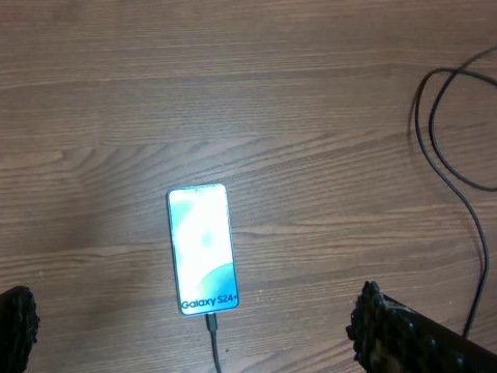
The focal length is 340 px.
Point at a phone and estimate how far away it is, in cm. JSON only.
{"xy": [201, 233], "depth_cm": 42.8}
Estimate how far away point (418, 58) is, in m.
0.52
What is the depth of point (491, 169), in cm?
52.0
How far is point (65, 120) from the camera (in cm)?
42.5
